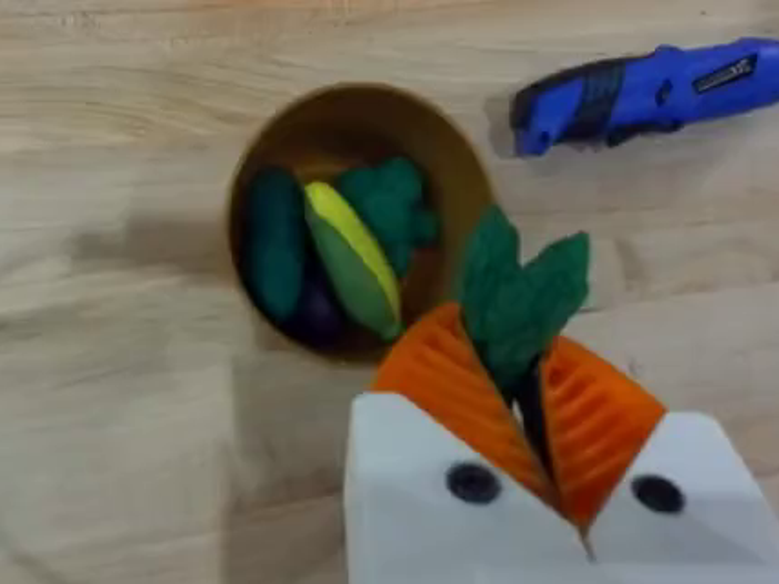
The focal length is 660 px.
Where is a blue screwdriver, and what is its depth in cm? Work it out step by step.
Location: (608, 101)
Opposite edges: (658, 48), (676, 128)
Apparent span = √((676 - 658)² + (128 - 48)²) = 82 px
Actual span ≈ 5.6 cm
Distance = focal length × actual span / apparent span = 660 × 5.6 / 82 = 45.1 cm
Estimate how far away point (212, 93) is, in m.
0.44
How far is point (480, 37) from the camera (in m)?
0.48
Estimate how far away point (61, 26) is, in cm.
42.2
